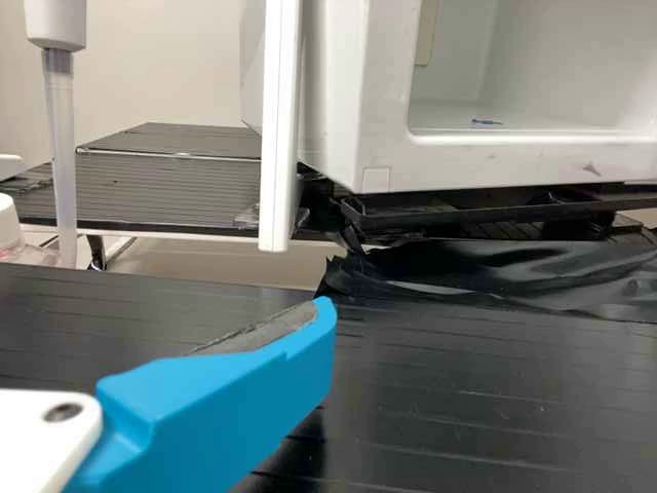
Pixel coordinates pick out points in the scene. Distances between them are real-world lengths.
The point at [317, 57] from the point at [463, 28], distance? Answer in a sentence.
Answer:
In the real scene, the point at [317, 57] and the point at [463, 28] are separated by 34.2 centimeters, point to point.
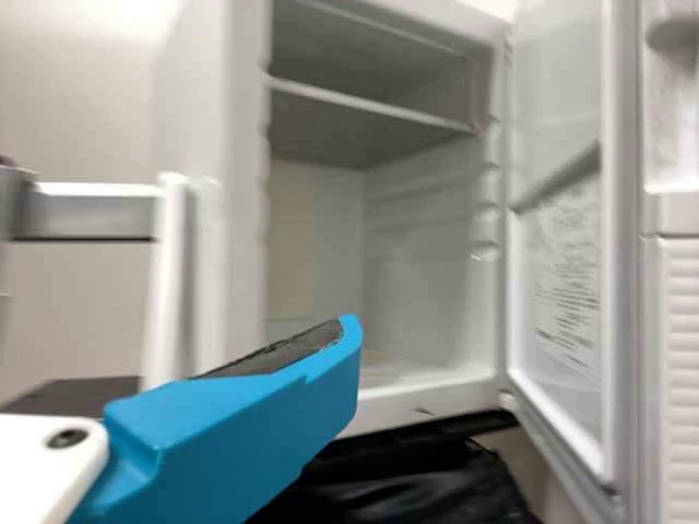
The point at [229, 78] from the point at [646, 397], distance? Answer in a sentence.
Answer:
In the real scene, the point at [229, 78] and the point at [646, 397] are separated by 34.6 centimeters, point to point.
